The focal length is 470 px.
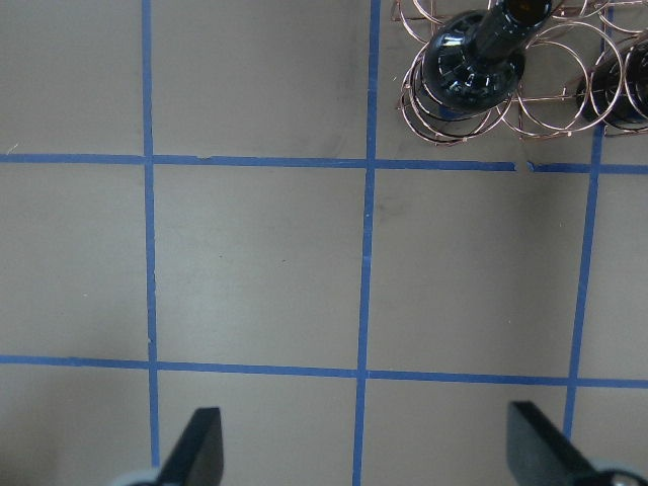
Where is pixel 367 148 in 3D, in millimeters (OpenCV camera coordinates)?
(40, -99, 505)

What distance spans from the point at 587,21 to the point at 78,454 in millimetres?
759

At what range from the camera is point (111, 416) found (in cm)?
56.4

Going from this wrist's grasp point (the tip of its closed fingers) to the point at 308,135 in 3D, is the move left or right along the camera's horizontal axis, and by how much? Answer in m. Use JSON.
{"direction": "left", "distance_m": 0.034}

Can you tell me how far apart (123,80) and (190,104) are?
7.8cm

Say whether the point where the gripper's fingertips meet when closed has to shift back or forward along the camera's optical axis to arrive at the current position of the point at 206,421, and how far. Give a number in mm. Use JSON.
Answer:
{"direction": "back", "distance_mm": 26}

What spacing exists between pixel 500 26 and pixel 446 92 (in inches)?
3.38

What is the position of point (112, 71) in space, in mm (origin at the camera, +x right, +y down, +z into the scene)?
(-235, -183, 505)

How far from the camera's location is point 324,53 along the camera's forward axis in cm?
49.3

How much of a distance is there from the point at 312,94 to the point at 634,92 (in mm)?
294

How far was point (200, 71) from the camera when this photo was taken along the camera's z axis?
0.501 meters

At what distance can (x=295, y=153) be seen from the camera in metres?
0.509

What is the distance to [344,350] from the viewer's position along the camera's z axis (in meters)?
0.538

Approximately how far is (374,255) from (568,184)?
0.221 meters

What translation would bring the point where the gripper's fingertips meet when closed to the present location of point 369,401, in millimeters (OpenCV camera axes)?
(35, 128, 386)

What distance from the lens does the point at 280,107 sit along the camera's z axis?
1.649 feet

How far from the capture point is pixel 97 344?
551 millimetres

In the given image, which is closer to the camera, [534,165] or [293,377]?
[534,165]

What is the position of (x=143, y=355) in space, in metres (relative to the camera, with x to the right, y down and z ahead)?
(-0.220, 0.137, 0.551)

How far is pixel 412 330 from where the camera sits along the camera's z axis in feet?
1.743

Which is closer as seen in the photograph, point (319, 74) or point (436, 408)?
point (319, 74)

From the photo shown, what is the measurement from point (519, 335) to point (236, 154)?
375mm

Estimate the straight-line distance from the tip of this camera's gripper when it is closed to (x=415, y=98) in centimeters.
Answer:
32.2

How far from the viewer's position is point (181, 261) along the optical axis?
0.532 m

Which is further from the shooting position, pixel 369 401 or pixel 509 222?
pixel 369 401
